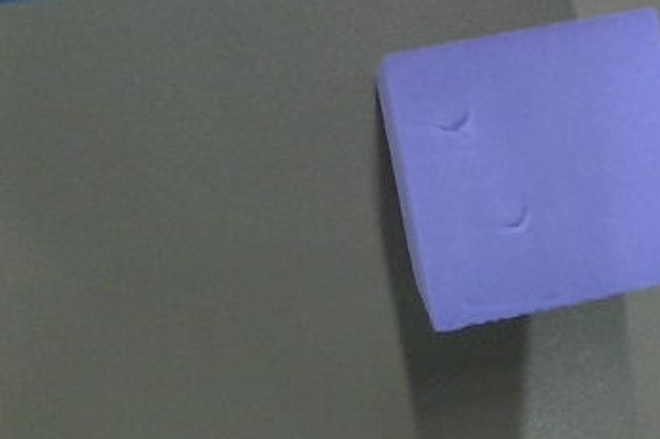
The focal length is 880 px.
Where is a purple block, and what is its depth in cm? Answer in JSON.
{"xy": [538, 153], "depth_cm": 18.9}
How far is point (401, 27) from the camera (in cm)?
24.7
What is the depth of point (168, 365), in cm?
24.3
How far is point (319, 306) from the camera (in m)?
0.25
